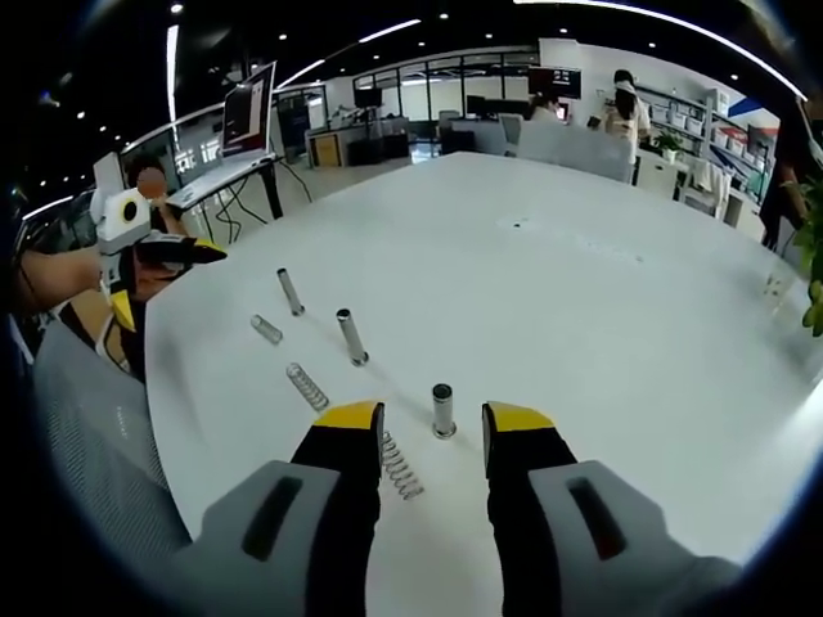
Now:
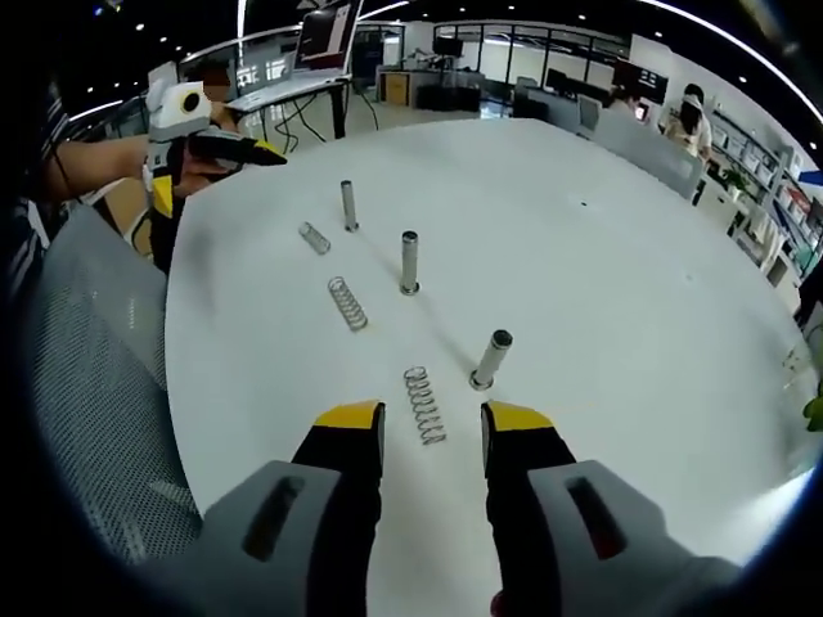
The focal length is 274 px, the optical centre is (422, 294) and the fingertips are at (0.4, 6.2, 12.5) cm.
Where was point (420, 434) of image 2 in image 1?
[398, 491]
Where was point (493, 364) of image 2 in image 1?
[446, 415]
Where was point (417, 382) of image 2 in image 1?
[384, 445]
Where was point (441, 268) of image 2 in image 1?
[386, 331]
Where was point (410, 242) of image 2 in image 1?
[346, 319]
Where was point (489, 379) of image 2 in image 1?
[451, 426]
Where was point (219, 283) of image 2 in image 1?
[192, 388]
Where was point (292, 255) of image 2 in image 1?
[250, 349]
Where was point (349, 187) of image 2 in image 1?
[285, 274]
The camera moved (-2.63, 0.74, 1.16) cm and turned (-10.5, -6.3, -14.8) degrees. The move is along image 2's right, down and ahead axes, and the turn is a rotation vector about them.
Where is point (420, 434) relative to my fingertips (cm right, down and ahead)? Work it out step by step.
Same point in image 1: (398, 491)
Lens distortion: too large to triangulate
Estimated depth ~ 15.5 cm
Right of the camera ~ -0.2 cm
Down from the camera ~ 8.8 cm
Offset = (right, down, depth) - fingertips = (-0.2, 8.8, 15.5) - (0.4, 6.2, 12.5) = (-0.6, 2.6, 3.0) cm
Would closing now pinch that exact spot? no
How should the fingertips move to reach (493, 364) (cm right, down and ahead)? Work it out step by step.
Same point in image 1: (446, 415)
Lens distortion: too large to triangulate
Estimated depth ~ 15.3 cm
Right of the camera ~ 4.1 cm
Down from the camera ~ 4.1 cm
Offset = (right, down, depth) - fingertips = (4.1, 4.1, 15.3) - (0.4, 6.2, 12.5) = (3.7, -2.1, 2.8) cm
Would closing now pinch that exact spot? no
